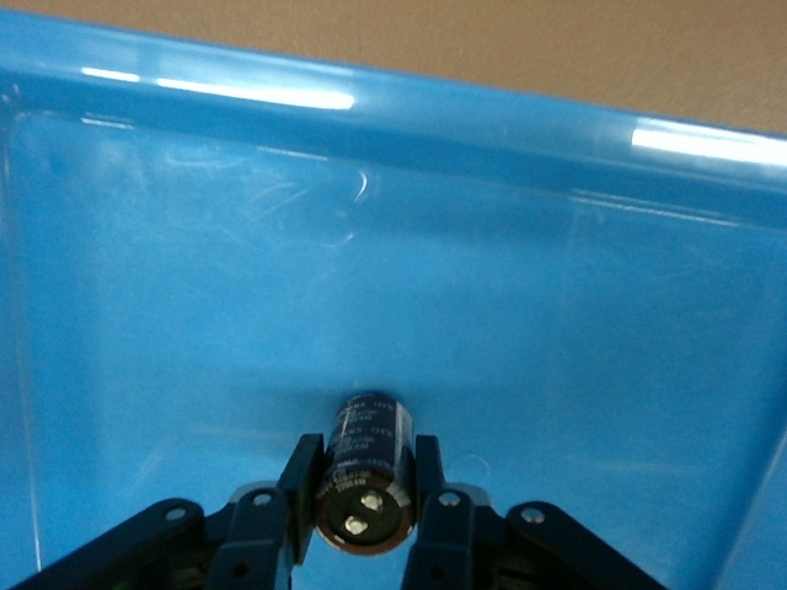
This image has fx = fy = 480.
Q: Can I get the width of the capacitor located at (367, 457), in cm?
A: 3 centimeters.
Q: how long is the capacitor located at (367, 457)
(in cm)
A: 5 centimeters.
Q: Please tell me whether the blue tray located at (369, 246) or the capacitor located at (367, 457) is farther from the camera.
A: The blue tray.
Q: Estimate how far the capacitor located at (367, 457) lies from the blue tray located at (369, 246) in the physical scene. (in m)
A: 0.07 meters.
